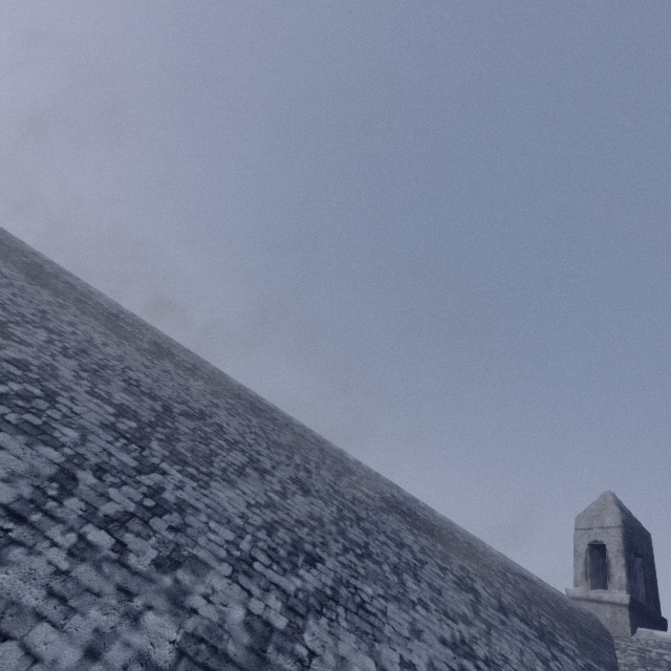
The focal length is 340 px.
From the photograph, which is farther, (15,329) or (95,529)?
(15,329)

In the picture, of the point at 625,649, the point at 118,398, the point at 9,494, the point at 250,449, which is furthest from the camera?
the point at 625,649

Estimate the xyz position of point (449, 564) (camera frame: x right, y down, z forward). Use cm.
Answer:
(252, 507, 743)

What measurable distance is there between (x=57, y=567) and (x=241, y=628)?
1952 millimetres

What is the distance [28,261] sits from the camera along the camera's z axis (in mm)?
9094

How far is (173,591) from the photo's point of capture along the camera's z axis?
3.58 meters

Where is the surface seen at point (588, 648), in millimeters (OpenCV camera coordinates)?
(5731, 7084, 7594)

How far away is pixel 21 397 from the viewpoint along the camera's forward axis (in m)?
4.74

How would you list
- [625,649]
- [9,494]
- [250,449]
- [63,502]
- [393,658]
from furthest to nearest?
[625,649], [250,449], [393,658], [63,502], [9,494]

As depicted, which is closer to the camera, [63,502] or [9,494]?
[9,494]

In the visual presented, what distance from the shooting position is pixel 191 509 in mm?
4672

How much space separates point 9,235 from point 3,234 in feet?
0.42

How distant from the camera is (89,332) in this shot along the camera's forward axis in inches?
301

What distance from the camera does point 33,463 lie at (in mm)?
3928

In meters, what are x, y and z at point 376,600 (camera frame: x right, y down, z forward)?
(0.64, 4.07, 5.16)

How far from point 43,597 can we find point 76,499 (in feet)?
3.57

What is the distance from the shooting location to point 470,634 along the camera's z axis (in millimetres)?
5695

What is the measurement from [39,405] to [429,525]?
8640 millimetres

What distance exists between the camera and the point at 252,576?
4285mm

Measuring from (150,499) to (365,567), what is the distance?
3.66 meters

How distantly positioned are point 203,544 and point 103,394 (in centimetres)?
330

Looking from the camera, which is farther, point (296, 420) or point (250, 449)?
point (296, 420)

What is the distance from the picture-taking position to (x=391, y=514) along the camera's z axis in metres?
8.05
